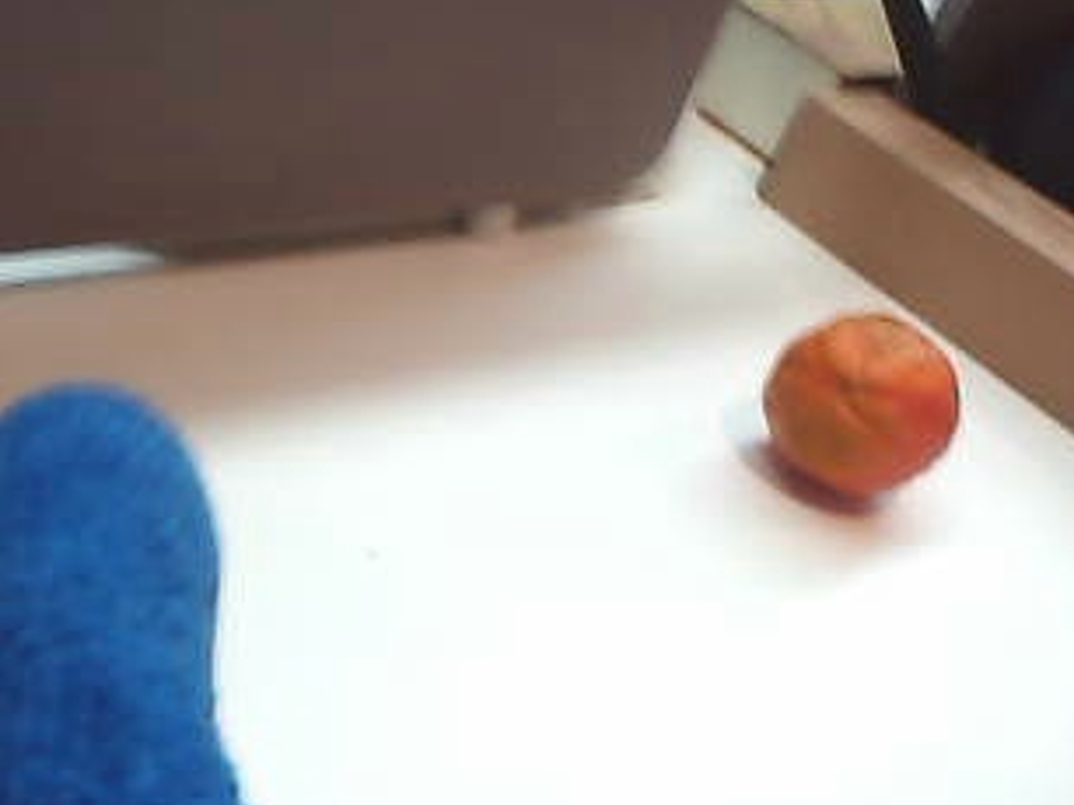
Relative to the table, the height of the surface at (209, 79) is 9.6 cm.
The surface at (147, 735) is 25.8 cm above the table.
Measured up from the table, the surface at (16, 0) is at 12.8 cm.
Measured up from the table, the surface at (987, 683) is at 0.0 cm.
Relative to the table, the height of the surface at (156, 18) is 12.1 cm.
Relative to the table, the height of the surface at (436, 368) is 0.0 cm.
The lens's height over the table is 34.6 cm.
